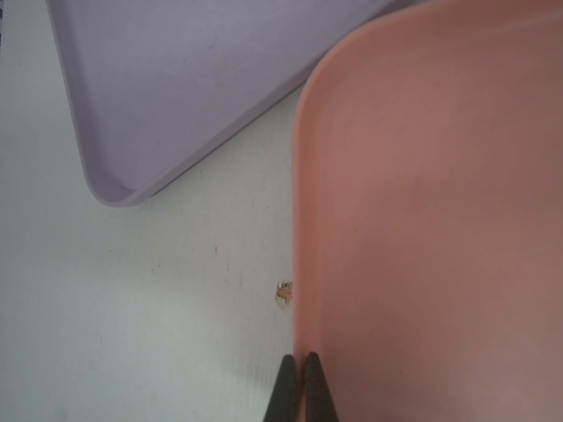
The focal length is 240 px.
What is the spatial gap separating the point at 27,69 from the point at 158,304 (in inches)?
11.03

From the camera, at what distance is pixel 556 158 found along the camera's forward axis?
8.0 centimetres

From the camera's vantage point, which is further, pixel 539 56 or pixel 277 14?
pixel 277 14

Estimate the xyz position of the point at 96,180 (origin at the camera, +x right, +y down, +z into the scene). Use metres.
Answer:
(-0.133, -0.020, 0.169)

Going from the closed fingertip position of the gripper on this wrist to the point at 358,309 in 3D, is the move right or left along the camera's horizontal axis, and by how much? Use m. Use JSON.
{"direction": "right", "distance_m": 0.036}

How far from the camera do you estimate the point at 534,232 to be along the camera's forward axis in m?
0.082

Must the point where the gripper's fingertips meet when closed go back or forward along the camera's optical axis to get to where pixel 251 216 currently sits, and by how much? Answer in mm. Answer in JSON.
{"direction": "forward", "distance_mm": 36}

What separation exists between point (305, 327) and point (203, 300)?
63 millimetres

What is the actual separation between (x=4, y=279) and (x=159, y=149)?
0.235 m

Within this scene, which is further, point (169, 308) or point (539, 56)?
point (169, 308)

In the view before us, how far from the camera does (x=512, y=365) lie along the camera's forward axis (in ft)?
0.274

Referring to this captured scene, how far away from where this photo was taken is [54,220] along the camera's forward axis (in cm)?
20.6

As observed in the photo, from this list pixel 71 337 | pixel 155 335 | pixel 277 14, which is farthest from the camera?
pixel 71 337

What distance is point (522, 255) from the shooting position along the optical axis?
0.271ft

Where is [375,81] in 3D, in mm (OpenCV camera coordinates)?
(40, -51, 102)

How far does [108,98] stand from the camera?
7.19 inches

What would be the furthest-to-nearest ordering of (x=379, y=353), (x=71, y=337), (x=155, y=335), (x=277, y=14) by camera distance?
1. (x=71, y=337)
2. (x=155, y=335)
3. (x=277, y=14)
4. (x=379, y=353)

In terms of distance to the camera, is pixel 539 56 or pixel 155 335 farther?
pixel 155 335

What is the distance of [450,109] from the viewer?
92 mm

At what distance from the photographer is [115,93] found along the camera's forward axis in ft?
0.589

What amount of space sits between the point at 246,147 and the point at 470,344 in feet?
0.420

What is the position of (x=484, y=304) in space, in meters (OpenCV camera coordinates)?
(0.074, 0.032, 0.087)

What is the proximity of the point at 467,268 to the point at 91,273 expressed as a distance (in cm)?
23.8

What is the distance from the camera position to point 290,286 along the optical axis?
0.397 feet

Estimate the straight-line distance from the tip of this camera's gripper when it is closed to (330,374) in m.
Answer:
0.035

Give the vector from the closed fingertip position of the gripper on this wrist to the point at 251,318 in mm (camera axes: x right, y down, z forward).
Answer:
(-16, 2, 33)

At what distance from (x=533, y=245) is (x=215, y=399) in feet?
0.526
